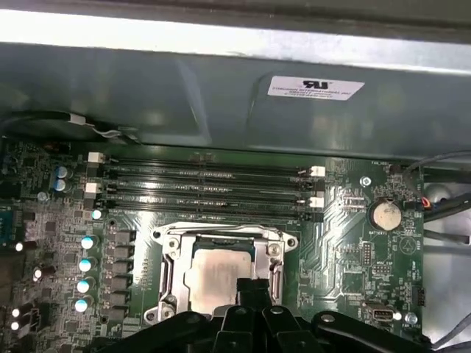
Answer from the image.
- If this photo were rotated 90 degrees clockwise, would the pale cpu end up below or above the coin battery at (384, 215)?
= above
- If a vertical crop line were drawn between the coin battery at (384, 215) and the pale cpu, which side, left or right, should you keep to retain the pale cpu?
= left
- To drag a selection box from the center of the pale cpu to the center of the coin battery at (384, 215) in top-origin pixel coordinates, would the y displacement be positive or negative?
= negative
